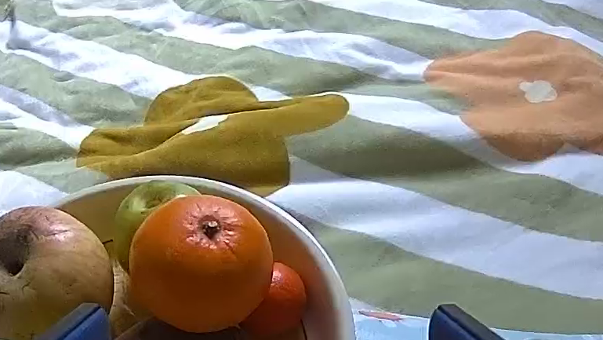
**Which vertical rule-of-thirds line is the small orange at (199,263) farther from: right or left?**
right

**To find the small orange at (199,263) in a copy of this photo flipped top-to-bottom, should you look on the left or right?**
left

